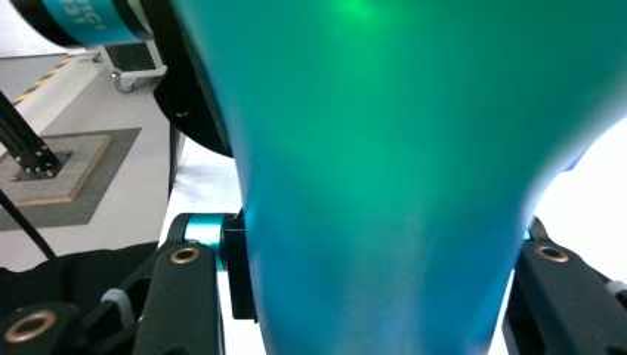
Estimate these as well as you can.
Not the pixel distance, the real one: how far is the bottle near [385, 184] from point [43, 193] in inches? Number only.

65.1

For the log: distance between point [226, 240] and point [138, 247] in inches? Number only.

14.4

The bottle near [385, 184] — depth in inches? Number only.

1.9

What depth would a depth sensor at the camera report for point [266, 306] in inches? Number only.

2.9

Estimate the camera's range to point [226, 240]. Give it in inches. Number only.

3.4

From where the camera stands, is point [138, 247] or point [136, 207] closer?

point [138, 247]

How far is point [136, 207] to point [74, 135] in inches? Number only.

28.2

